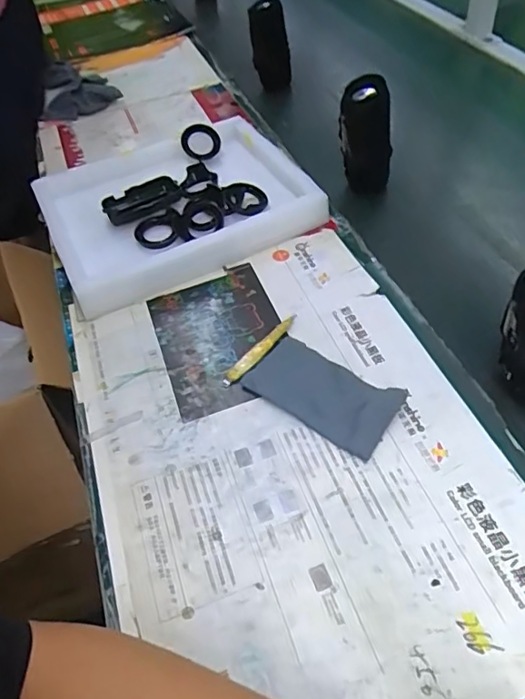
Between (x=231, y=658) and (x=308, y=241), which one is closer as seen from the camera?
(x=231, y=658)

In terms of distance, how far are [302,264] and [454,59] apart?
3.082 feet

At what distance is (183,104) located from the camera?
1.05 m

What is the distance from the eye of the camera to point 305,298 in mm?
663

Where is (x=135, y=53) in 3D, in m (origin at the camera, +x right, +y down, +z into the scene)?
(-0.303, -0.709, 1.284)

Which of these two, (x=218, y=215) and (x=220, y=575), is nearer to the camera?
(x=220, y=575)

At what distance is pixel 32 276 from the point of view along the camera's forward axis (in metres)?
0.89

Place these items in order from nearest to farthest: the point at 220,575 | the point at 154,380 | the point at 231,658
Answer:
1. the point at 231,658
2. the point at 220,575
3. the point at 154,380

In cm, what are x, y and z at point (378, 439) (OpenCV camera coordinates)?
(11.2, 8.8, 52.1)

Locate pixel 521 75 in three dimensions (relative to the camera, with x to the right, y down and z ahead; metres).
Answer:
(0.586, -0.619, 1.214)

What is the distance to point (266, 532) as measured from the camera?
476mm

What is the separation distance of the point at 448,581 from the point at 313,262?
412 mm

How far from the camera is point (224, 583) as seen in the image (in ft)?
1.47

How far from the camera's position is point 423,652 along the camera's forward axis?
40.2cm

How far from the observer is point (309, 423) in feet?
1.78

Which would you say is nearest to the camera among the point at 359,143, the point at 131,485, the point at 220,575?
the point at 220,575

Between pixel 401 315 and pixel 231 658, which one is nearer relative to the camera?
pixel 231 658

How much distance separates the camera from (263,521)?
48.2 cm

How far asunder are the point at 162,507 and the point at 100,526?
59 mm

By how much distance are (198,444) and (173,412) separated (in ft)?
0.17

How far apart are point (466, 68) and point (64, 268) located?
3.629 ft

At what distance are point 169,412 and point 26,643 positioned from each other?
25.6 centimetres

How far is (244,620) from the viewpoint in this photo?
43.1 centimetres
